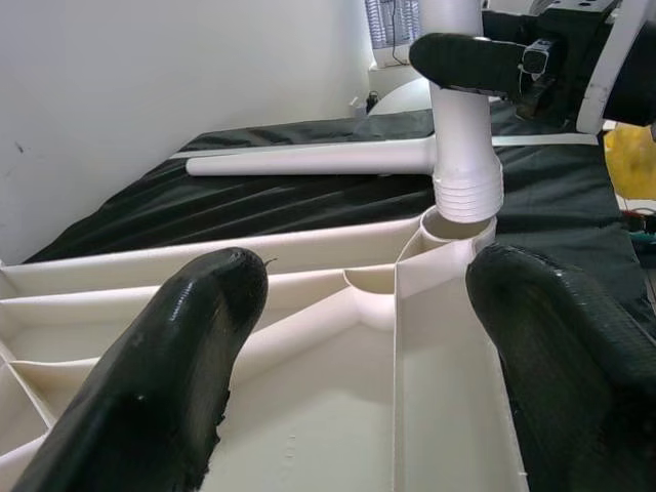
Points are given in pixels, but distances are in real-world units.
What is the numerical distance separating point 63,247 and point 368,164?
0.42 m

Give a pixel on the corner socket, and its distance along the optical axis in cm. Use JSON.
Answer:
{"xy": [451, 228], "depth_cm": 32.5}

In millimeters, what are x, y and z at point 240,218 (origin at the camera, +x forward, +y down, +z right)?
(522, -35, -116)

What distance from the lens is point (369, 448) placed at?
0.22 metres

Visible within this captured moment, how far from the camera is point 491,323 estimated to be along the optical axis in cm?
9.1

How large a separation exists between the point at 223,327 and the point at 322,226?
377mm

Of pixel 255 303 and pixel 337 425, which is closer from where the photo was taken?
pixel 255 303

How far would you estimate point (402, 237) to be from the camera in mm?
332

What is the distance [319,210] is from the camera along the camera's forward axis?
483 millimetres

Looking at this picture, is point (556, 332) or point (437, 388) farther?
point (437, 388)

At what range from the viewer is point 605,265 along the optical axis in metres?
0.32

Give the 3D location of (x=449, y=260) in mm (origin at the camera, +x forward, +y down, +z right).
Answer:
(295, 10, 85)

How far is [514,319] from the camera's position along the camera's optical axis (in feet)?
0.27

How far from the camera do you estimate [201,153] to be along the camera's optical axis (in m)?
0.74

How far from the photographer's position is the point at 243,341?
0.09m

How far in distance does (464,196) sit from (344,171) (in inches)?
9.26

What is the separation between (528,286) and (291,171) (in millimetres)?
501

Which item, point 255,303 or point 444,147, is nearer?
point 255,303
